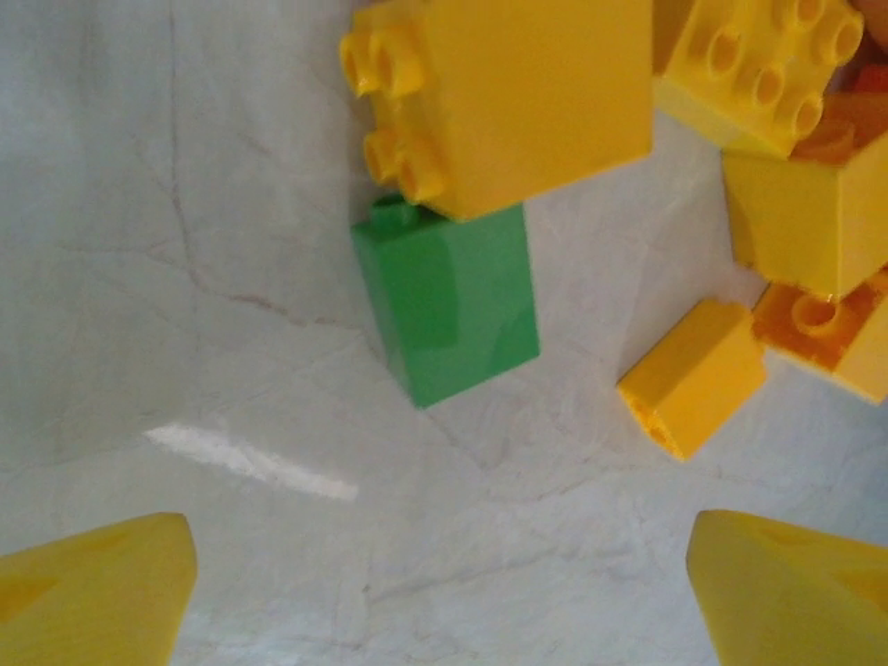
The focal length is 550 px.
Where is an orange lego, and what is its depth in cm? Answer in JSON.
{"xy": [837, 339], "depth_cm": 15.7}
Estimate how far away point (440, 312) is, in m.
0.108
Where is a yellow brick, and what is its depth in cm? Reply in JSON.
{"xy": [704, 368], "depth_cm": 15.2}
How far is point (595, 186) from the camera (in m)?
0.131
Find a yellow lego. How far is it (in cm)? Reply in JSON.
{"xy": [507, 100], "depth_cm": 7.9}
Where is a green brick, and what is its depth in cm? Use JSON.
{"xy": [448, 283], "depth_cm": 10.6}
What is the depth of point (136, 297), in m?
0.098
